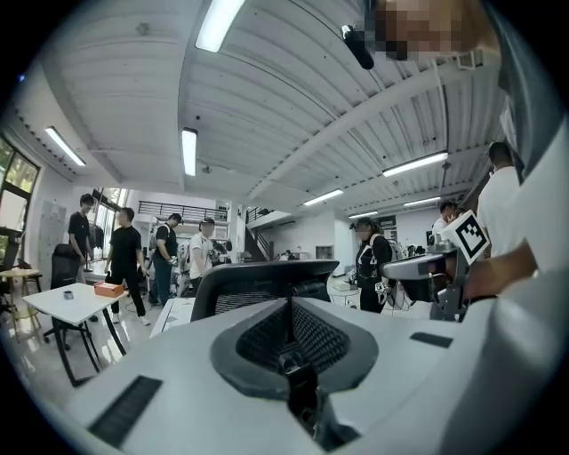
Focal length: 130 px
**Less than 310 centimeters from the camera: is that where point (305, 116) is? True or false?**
True.

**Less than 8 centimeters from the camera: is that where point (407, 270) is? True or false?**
False.

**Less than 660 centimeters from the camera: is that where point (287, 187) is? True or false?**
True.

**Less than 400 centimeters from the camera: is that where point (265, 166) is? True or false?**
True.

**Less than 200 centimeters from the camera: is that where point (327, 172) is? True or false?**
False.

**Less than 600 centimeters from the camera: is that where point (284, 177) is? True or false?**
True.

